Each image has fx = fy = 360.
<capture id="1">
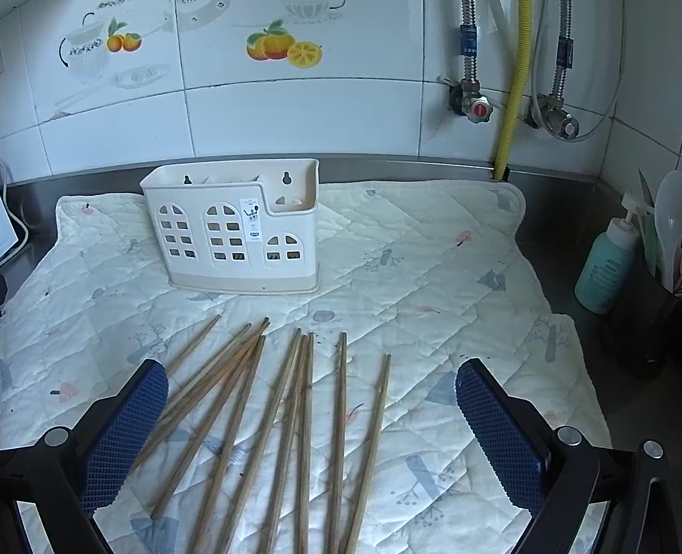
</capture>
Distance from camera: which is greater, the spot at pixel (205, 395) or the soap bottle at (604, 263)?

The soap bottle at (604, 263).

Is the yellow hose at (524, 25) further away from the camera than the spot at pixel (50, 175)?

No.

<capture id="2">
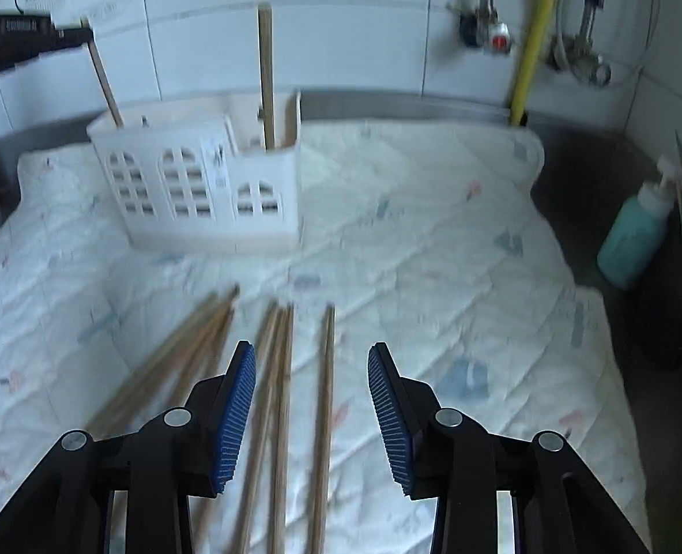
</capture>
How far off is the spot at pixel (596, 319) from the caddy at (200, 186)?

37.9 cm.

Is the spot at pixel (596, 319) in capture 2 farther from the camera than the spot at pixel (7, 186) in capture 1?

No.

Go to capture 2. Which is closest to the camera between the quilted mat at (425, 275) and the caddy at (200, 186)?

The caddy.

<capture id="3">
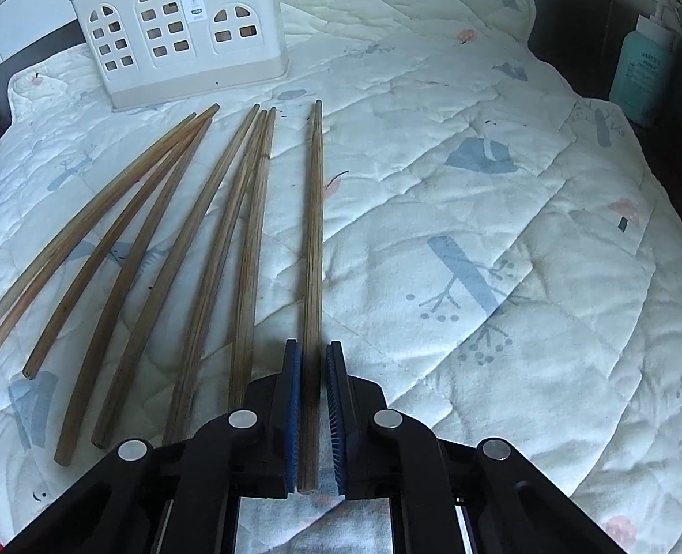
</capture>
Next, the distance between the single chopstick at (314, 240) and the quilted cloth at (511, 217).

10.0 cm.

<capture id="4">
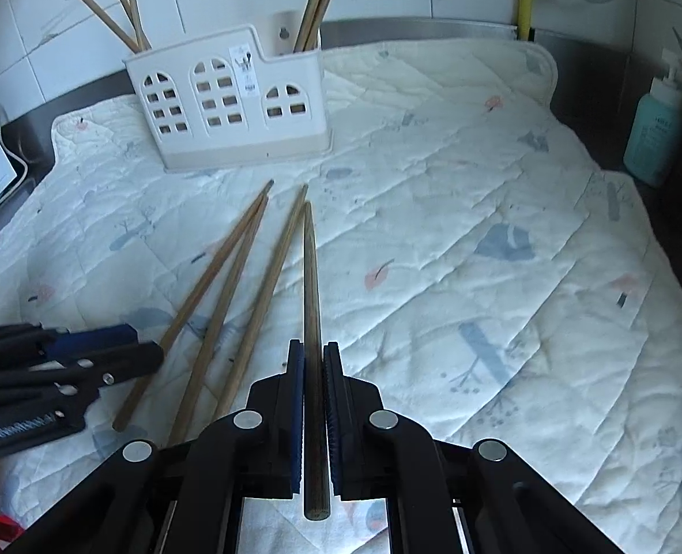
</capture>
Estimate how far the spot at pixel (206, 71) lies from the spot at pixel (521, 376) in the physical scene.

33.6 cm.

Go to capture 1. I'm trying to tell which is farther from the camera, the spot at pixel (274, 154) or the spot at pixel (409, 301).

The spot at pixel (274, 154).

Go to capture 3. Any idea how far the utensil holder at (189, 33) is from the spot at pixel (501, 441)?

33.6 cm.

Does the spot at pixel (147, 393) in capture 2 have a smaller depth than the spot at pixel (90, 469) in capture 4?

No.

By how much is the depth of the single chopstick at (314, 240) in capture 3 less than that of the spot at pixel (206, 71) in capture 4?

10.6 cm.

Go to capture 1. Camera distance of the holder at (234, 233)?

36.2 cm.

